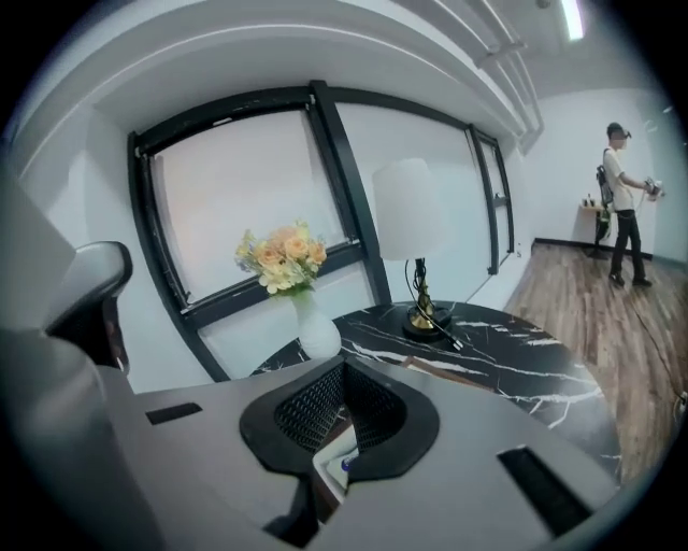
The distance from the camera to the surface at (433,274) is 42.4 in.
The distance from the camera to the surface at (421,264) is 13.4 in.
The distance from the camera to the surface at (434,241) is 10.4 in.
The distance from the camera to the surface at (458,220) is 44.8 in.
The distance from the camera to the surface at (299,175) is 25.0 in.
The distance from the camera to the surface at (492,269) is 59.5 in.
